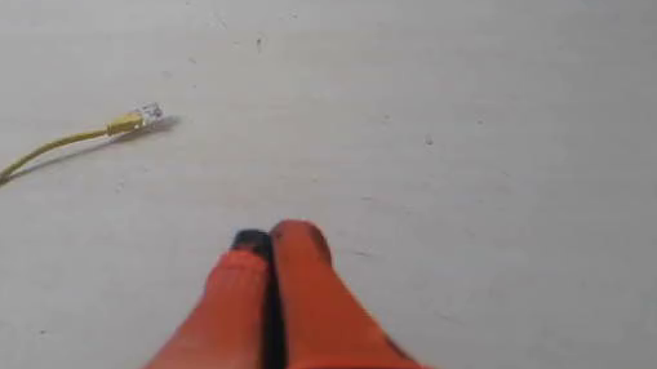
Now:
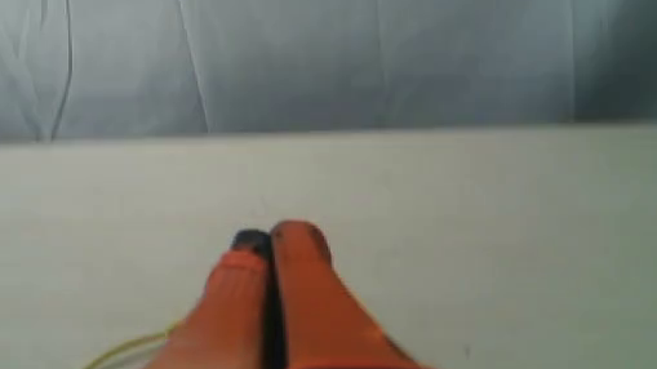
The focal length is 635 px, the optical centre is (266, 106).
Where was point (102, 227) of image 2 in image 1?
[43, 31]
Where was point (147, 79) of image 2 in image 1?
out of view
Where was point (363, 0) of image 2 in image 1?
out of view
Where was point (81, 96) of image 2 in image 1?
out of view
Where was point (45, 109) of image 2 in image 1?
out of view
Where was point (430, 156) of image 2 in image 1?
out of view
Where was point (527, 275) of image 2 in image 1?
[496, 57]
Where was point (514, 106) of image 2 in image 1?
out of view
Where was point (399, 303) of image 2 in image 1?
[359, 85]
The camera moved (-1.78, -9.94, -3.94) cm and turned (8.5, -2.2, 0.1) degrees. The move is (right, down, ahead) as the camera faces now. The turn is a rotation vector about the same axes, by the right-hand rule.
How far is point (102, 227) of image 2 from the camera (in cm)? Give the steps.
In image 1: (43, 31)
Lens distortion: small
Corrected for the turn = (43, 31) rotated by (-8.5, 2.2, -0.1) degrees = (71, 126)
Disparity in y = 126 − 227 = -101 px
Pixels from centre = 126 − 106 = 20 px
Depth = (focal length × move down − pixels from centre × move ahead) / disparity = (635 × (-9.94) − 20 × (-3.94)) / (-101) = (-6311.9 − (-78.8)) / (-101) = -6233.1 / (-101) = 61.7 cm
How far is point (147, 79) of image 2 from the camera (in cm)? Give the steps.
In image 1: out of view, so can't triangulate
Depth by eye ≈ 87.2 cm
